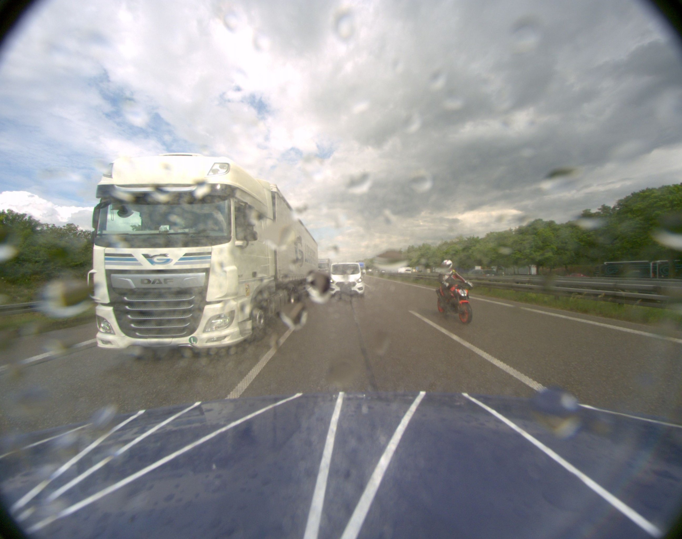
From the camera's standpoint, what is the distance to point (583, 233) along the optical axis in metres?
38.8

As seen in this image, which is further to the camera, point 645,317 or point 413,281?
point 413,281

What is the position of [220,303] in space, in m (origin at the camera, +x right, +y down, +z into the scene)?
(-2.04, 0.53, 3.99)

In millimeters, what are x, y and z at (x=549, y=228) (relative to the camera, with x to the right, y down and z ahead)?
(39555, -8396, 45730)

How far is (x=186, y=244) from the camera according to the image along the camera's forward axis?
4.05 m

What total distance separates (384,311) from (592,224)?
48.6 metres

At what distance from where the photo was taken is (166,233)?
5150 millimetres

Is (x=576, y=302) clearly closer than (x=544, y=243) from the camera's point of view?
Yes

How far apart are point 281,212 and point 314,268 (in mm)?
9308

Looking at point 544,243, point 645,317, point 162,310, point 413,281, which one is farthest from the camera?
point 544,243

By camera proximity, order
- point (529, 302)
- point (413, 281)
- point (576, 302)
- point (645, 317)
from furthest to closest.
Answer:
point (413, 281) → point (529, 302) → point (576, 302) → point (645, 317)

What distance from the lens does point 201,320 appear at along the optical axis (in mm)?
3942

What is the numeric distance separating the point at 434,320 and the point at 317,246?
13980mm

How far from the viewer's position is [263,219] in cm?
585

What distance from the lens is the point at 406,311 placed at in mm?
8889

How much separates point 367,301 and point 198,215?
29.3 ft

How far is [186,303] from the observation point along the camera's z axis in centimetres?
394

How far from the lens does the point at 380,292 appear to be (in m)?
16.1

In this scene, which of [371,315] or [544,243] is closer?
[371,315]

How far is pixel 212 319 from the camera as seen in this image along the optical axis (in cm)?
395

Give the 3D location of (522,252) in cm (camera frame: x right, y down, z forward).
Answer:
(3540, -381, 4693)

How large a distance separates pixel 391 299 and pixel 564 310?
21.6 ft

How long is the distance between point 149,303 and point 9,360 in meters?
4.06
